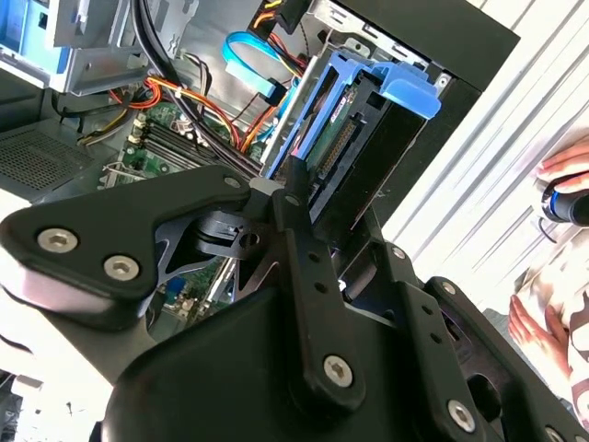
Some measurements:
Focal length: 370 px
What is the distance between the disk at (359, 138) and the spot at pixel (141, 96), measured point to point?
34.1 centimetres
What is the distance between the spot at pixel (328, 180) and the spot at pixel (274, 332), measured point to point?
6.9 centimetres
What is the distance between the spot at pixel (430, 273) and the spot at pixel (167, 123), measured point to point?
38.3 centimetres
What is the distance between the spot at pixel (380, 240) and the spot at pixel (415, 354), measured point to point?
5.3 centimetres
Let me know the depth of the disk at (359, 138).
12.0 centimetres
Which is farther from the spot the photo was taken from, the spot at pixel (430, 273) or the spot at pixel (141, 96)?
the spot at pixel (430, 273)
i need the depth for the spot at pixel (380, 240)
12.7 centimetres
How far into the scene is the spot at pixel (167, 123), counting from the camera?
41.1 centimetres
